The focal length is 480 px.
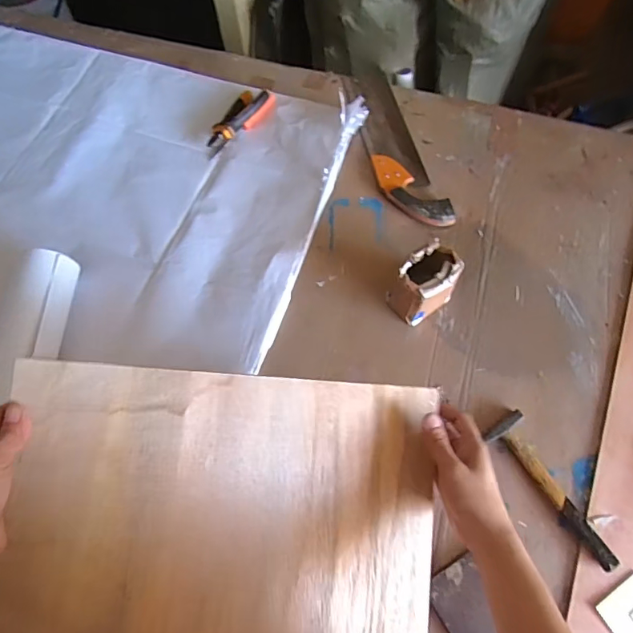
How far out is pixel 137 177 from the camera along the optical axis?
0.83 meters

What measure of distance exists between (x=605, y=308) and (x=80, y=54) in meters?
1.06

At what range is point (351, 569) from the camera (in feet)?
1.61

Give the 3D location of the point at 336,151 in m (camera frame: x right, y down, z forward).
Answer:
(0.033, -0.279, 0.820)

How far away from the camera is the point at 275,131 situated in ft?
2.81

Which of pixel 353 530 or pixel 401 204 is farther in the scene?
pixel 401 204

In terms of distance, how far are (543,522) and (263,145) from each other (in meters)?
0.72

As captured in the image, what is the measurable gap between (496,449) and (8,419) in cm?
55.8

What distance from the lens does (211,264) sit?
75.1cm

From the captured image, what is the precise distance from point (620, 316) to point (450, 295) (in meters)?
0.26

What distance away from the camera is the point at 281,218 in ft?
2.55

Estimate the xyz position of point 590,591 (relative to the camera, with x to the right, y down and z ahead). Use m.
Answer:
(0.327, 0.328, 0.576)

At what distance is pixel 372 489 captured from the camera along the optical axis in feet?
1.65

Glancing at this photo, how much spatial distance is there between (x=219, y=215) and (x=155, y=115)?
26.4cm

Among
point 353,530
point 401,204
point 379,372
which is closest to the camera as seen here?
point 353,530

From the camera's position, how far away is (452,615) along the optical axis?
1.844ft

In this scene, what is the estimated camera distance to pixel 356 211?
811mm

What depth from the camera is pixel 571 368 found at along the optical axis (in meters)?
0.70

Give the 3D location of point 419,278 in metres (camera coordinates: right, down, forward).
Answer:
(0.141, -0.052, 0.661)

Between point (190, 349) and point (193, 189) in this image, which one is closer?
point (190, 349)

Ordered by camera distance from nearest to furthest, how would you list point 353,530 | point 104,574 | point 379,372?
point 104,574 < point 353,530 < point 379,372

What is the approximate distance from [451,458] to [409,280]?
26.2cm
